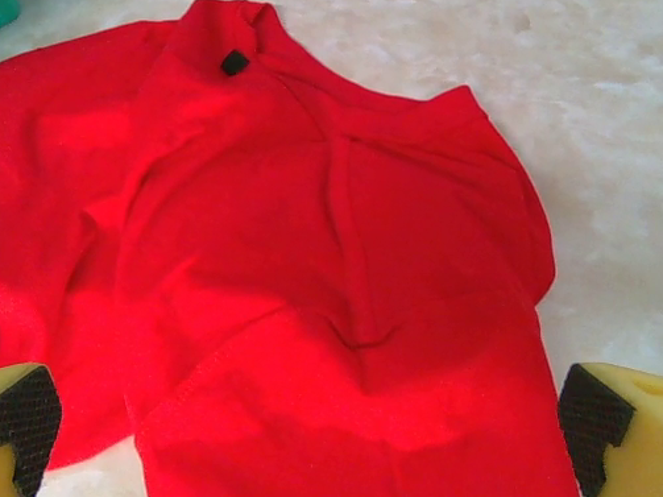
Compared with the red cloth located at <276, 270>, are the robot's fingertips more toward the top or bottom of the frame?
Bottom
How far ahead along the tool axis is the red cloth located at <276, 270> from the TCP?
About 0.153 metres
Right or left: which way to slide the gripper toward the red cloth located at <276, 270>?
Left
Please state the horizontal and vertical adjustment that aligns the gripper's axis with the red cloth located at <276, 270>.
Left by 0.016 metres / down by 0.078 metres
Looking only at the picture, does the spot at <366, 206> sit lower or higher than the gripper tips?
Higher
